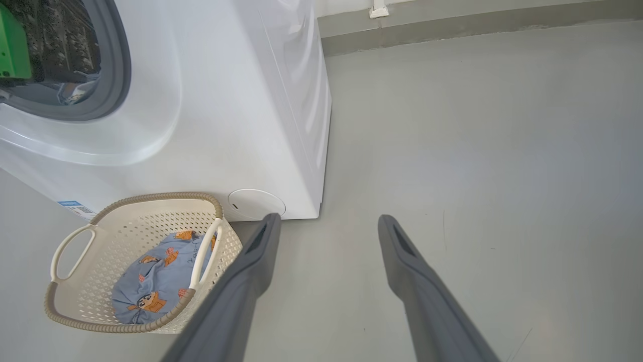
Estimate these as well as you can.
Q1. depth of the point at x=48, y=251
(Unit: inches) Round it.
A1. roughly 24 in

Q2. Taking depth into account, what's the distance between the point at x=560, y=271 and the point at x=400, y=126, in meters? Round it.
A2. roughly 0.42 m

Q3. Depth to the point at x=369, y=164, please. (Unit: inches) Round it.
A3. roughly 23 in

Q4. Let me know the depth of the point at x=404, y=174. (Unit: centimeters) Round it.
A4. roughly 53 cm

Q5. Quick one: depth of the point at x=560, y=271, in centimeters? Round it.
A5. roughly 35 cm

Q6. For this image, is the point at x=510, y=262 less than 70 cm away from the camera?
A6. yes

